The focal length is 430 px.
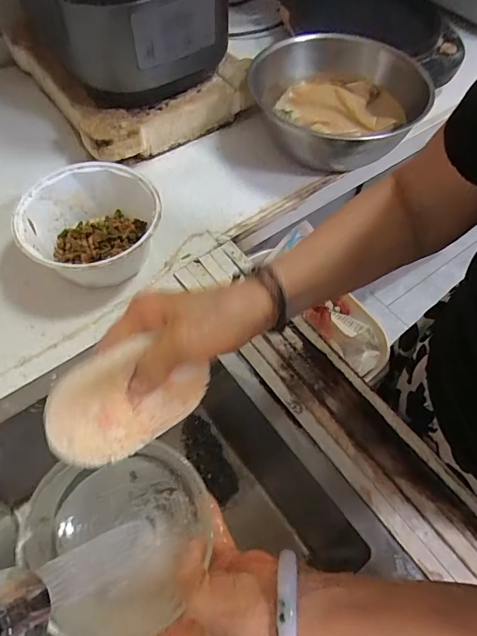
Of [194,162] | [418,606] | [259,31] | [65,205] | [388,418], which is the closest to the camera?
[418,606]

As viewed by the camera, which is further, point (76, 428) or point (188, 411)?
point (188, 411)

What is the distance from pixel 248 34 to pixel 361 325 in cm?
62.6

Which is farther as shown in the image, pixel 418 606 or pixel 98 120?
pixel 98 120

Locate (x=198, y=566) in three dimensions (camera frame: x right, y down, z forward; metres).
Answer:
(-0.030, 0.185, 0.317)

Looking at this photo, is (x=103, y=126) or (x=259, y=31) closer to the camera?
(x=103, y=126)

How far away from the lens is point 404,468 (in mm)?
441

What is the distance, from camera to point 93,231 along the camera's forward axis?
0.557m

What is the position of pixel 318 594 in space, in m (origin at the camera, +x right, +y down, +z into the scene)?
(0.053, 0.185, 0.285)

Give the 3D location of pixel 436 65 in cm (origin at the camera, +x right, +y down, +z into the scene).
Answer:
(34.7, -44.1, 74.6)

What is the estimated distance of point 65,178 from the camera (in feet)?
1.786

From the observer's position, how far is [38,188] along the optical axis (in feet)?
1.733

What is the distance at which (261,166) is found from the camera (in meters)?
0.668

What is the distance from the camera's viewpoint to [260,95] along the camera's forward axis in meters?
0.670

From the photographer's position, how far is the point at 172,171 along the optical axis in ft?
2.173

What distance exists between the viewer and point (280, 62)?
0.673 meters

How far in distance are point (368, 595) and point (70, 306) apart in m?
0.429

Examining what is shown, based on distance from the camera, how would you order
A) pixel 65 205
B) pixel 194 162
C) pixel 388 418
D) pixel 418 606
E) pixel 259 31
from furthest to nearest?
1. pixel 259 31
2. pixel 194 162
3. pixel 65 205
4. pixel 388 418
5. pixel 418 606

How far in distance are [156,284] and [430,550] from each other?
0.418 meters

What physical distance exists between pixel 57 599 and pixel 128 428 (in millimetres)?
164

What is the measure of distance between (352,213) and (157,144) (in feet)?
1.368

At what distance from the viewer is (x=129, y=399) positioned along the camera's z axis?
0.293 m

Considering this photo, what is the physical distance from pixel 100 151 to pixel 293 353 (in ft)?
1.299
